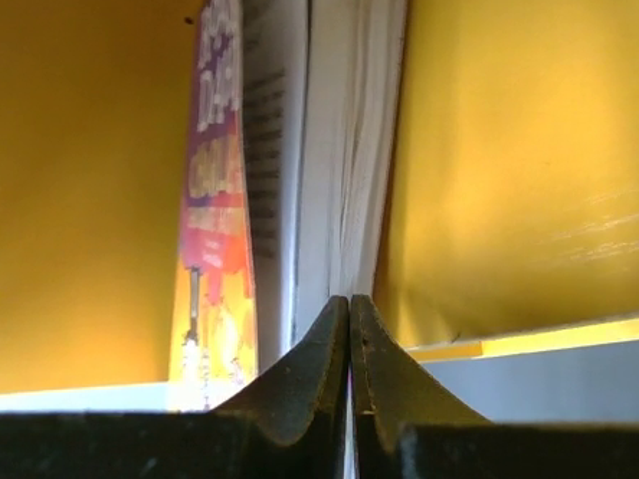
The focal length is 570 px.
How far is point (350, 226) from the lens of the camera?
0.530ft

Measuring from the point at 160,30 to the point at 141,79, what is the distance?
1.17 inches

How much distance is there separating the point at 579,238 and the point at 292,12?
0.316ft

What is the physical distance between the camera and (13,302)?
0.26 m

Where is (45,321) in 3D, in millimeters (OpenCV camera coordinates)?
(-122, 37, 262)

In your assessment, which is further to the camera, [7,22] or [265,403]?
[7,22]

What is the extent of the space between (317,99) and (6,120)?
0.593 ft

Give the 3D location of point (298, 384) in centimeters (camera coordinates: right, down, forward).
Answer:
(-0.3, 2.2, 8.8)

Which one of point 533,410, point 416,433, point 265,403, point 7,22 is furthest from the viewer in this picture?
point 533,410

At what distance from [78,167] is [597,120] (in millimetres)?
242

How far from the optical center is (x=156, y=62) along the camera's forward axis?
30.1 cm

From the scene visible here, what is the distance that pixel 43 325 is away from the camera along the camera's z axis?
0.859ft

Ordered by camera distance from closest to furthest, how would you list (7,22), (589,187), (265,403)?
(265,403)
(589,187)
(7,22)

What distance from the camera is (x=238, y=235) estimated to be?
0.559 feet

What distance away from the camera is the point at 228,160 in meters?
0.18

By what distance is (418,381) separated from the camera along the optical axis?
0.09m

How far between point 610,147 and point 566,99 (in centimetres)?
1.6

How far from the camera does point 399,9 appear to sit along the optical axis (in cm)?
16.5

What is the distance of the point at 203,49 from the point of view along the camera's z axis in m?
0.24

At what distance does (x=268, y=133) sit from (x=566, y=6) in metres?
0.09

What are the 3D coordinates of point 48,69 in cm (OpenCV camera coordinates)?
(-12.9, -8.1, 27.6)

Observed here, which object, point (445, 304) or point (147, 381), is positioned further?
point (147, 381)

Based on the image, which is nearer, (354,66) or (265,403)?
(265,403)
